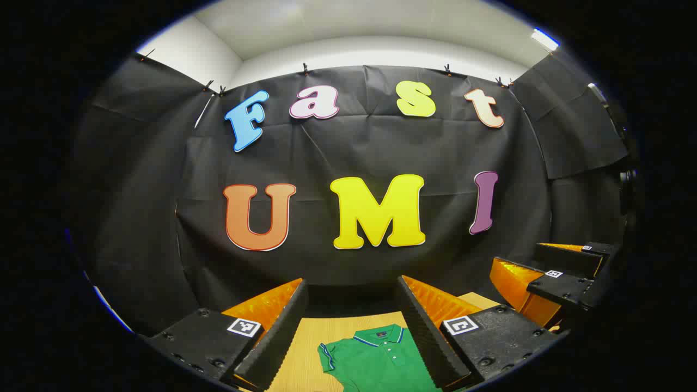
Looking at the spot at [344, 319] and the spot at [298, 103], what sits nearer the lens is the spot at [344, 319].
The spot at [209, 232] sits 19.6 in from the camera.
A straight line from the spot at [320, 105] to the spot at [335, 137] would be 6.8 in long.
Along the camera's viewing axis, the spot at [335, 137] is 22.4 in out.
